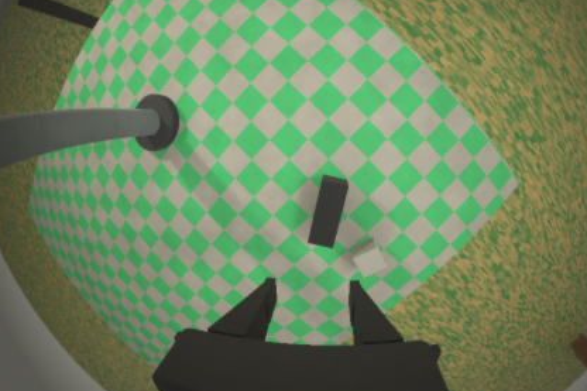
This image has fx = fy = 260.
<question>How far apart are the jaw tips and the block at (328, 211)?</question>
<answer>approx. 17.1 cm</answer>
<question>How far ahead of the fingertips is the cube at (368, 257), measured along the gripper's pointing direction?</question>
<answer>approx. 18.0 cm</answer>
<question>The cube at (368, 257) sits on which side of the fingers, left or right?</question>
<answer>right</answer>
<question>How far are the fingers' ends from the point at (408, 182)?</question>
<answer>approx. 24.7 cm</answer>
<question>How far off is the point at (335, 143) from the hand's fingertips?</question>
<answer>approx. 23.1 cm</answer>
<question>How far must you still advance to be level with the point at (435, 115)?</question>
<answer>approx. 21.3 cm</answer>
<question>What left-right shift would put the TCP in line with the point at (435, 115)?</question>
<answer>15.9 cm to the right</answer>
